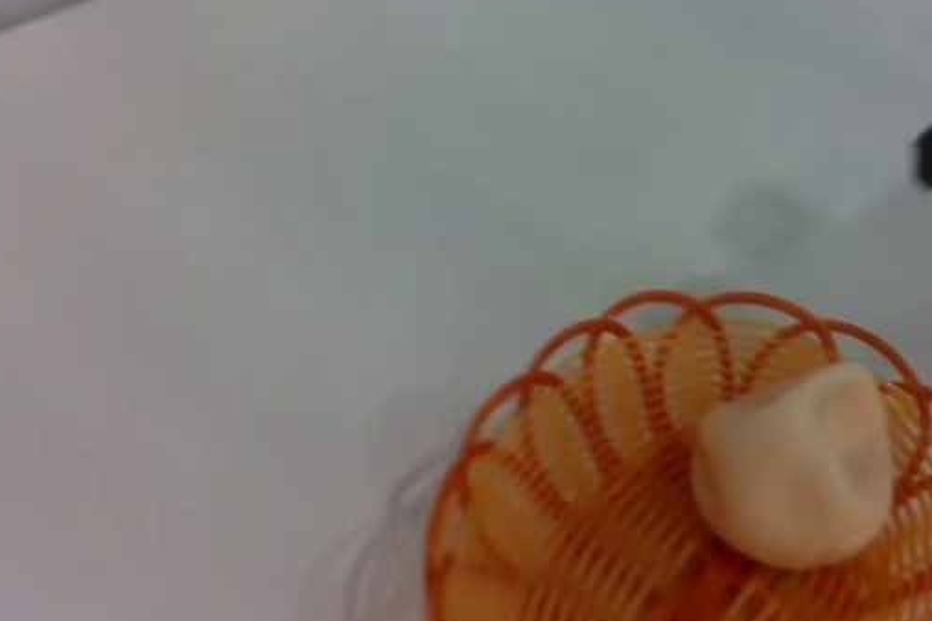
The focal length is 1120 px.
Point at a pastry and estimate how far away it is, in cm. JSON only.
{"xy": [792, 461], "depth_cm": 28.8}
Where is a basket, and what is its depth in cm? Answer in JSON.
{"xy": [582, 566], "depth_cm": 29.2}
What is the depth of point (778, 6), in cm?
57.9
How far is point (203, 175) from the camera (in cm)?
38.0
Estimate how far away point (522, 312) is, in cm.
37.5
